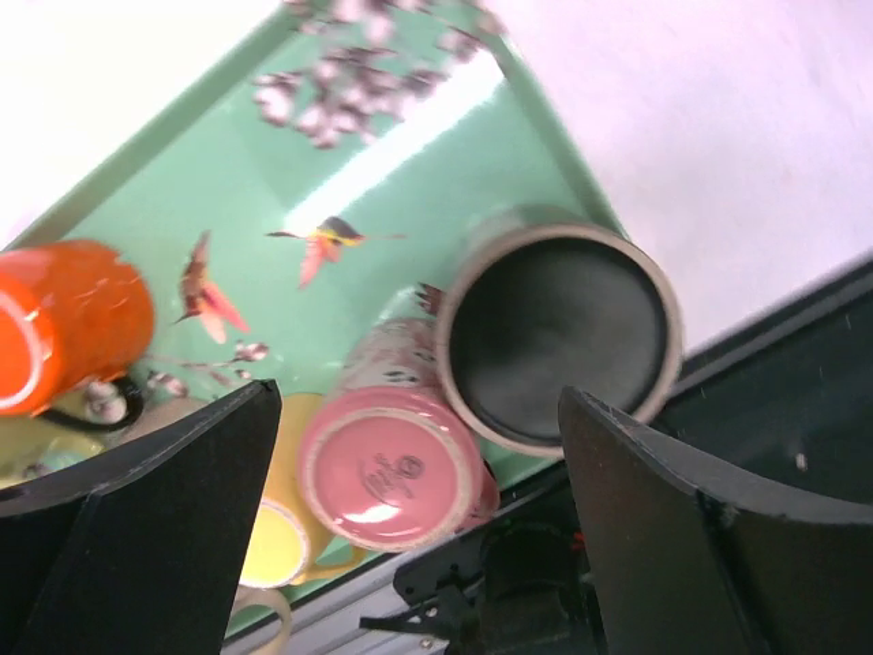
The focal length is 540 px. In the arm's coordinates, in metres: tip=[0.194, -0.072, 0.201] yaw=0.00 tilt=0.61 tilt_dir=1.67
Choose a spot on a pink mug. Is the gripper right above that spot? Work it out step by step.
Pink mug: at (392, 474)
Spot straight below the gripper: (437, 325)
Offset right in the image ~ -0.020 m
Offset up in the image ~ -0.070 m
Image right, in the arm's axes = (cos(yaw), sin(yaw)) = (cos(0.00), sin(0.00)) = (1.000, 0.000)
Image up, in the arm's axes = (-sin(yaw), cos(yaw)) = (0.000, 1.000)
Move = offset right * image right + offset up * image up = -0.020 * (1.000, 0.000) + (-0.070) * (0.000, 1.000) = (-0.020, -0.070) m
New position = tip + move = (0.194, -0.072) + (-0.020, -0.070) = (0.174, -0.142) m
Length of the move = sqrt((-0.020)**2 + (-0.070)**2) = 0.073 m
Lined up (within 0.02 m)? 0.073 >= 0.02, so no
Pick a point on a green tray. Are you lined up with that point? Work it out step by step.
Green tray: at (483, 149)
Spot straight below the gripper: (437, 325)
Offset right in the image ~ 0.017 m
Offset up in the image ~ 0.075 m
Image right, in the arm's axes = (cos(yaw), sin(yaw)) = (cos(0.00), sin(0.00)) = (1.000, 0.000)
Image up, in the arm's axes = (-sin(yaw), cos(yaw)) = (0.000, 1.000)
Move = offset right * image right + offset up * image up = 0.017 * (1.000, 0.000) + 0.075 * (0.000, 1.000) = (0.017, 0.075) m
New position = tip + move = (0.194, -0.072) + (0.017, 0.075) = (0.211, 0.003) m
Length of the move = sqrt(0.017**2 + 0.075**2) = 0.077 m
Lined up (within 0.02 m)? 0.077 >= 0.02, so no
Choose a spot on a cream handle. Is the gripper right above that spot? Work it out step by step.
Cream handle: at (270, 599)
Spot straight below the gripper: (437, 325)
Offset right in the image ~ -0.126 m
Offset up in the image ~ -0.233 m
Image right, in the arm's axes = (cos(yaw), sin(yaw)) = (cos(0.00), sin(0.00)) = (1.000, 0.000)
Image up, in the arm's axes = (-sin(yaw), cos(yaw)) = (0.000, 1.000)
Move = offset right * image right + offset up * image up = -0.126 * (1.000, 0.000) + (-0.233) * (0.000, 1.000) = (-0.126, -0.233) m
New position = tip + move = (0.194, -0.072) + (-0.126, -0.233) = (0.068, -0.305) m
Length of the move = sqrt((-0.126)**2 + (-0.233)**2) = 0.265 m
Lined up (within 0.02 m)? 0.265 >= 0.02, so no
